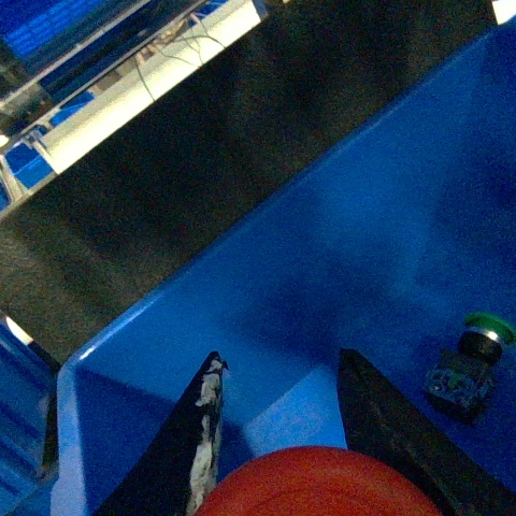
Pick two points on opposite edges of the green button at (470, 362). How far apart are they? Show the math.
True size ~ 8.1 cm
Edge pixels: (445, 413), (493, 316)
Apparent size = sqrt((493 - 445)**2 + (413 - 316)**2) = 108 px
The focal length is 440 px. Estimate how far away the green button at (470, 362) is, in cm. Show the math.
Distance = focal length * true size / apparent size = 440 * 8.1 / 108 = 33.0 cm
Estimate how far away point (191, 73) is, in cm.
31.6
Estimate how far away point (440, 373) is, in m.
0.318
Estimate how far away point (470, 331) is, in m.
0.326
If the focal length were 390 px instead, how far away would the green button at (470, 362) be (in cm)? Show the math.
Distance = focal length * true size / apparent size = 390 * 8.1 / 108 = 29.2 cm
